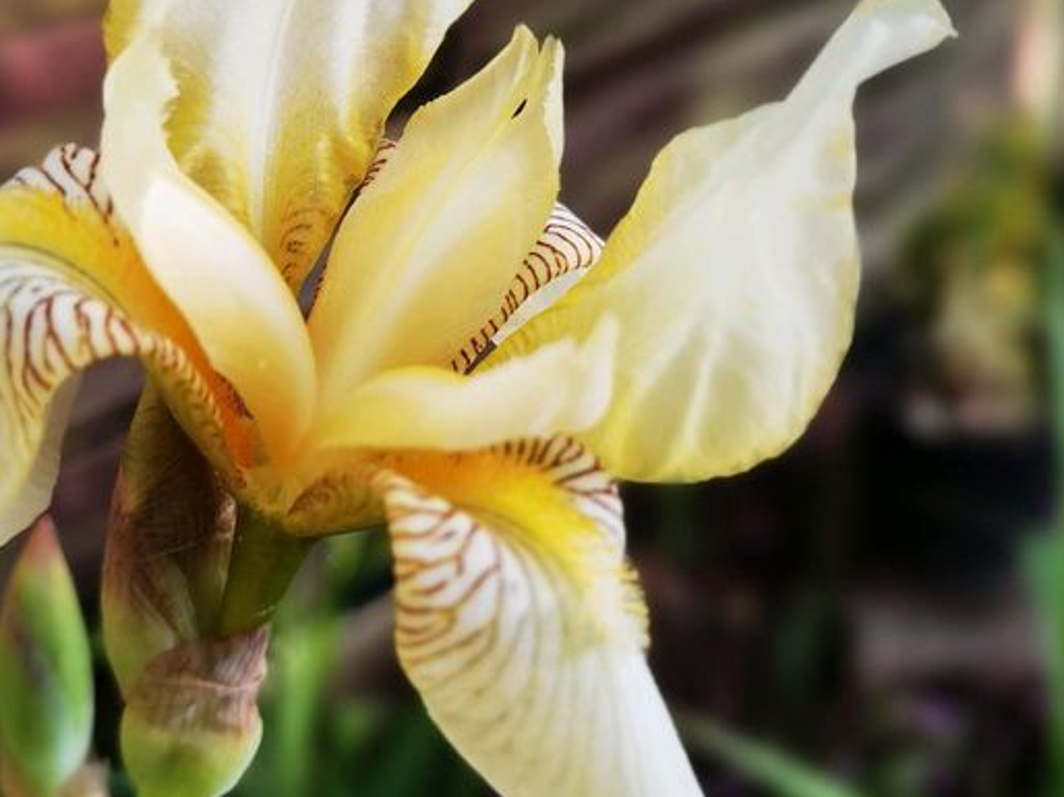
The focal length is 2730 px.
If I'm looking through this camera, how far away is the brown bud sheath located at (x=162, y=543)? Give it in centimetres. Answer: Around 25.1 cm.
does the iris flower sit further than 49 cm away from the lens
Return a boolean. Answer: false
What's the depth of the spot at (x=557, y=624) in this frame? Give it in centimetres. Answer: 23.7 cm.
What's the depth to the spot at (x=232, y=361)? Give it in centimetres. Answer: It's roughly 25.5 cm from the lens.
